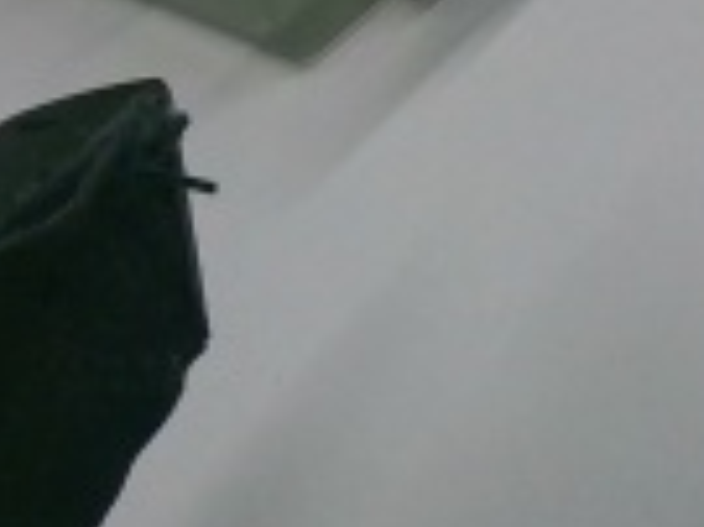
Prompt: Report the depth value at point column 482, row 190.
(a) 12.8 cm (b) 18.7 cm
Response: b

Prompt: From the camera, how far is point column 393, row 237?
(a) 4.1 cm (b) 8.7 cm (c) 18.6 cm
Response: c

Prompt: Point column 576, row 75 is how far from point column 393, row 237?
(a) 7.7 cm (b) 2.7 cm (c) 13.2 cm (d) 4.5 cm
Response: d

Prompt: Can you tell how far point column 65, row 7 is from the camera?
(a) 25.3 cm (b) 14.9 cm
Response: a

Prompt: farther from camera: point column 670, row 404 or point column 378, row 315?
(a) point column 670, row 404 (b) point column 378, row 315
Response: b

Prompt: distance from camera to point column 200, row 112?
(a) 21.9 cm (b) 32.3 cm
Response: a

Prompt: What distance separates point column 576, row 75 from the camera?
(a) 28.5 cm (b) 58.9 cm (c) 41.0 cm (d) 19.8 cm
Response: d

